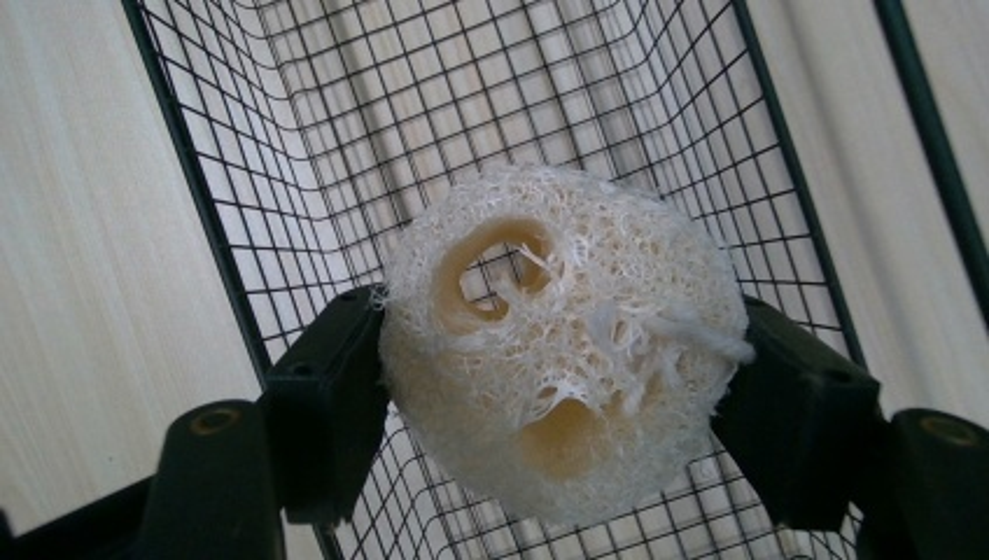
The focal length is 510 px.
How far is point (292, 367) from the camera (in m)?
0.068
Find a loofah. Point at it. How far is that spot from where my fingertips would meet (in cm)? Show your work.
Where the fingertips would meet: at (533, 309), depth ≈ 11.2 cm
Loofah: at (558, 386), depth ≈ 7.1 cm
Forward = object depth - fingertip depth = 7.1 - 11.2 = -4.1 cm
Right of the fingertips ≈ 0.0 cm
Down from the fingertips ≈ 0.8 cm
Distance = sqrt(forward^2 + right^2 + down^2) = sqrt((-4.1)^2 + 0.0^2 + 0.8^2) = 4.2 cm
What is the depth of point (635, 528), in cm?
20.8
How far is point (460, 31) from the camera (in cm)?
20.4
